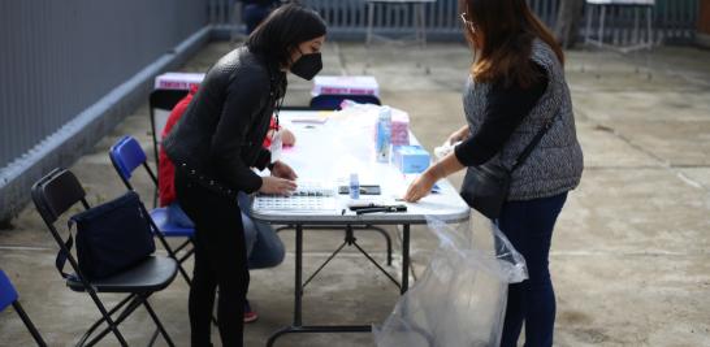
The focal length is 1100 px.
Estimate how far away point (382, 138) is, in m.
4.90
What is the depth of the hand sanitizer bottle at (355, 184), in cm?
423.8
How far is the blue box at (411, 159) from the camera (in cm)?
467.2
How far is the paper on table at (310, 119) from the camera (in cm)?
593.0
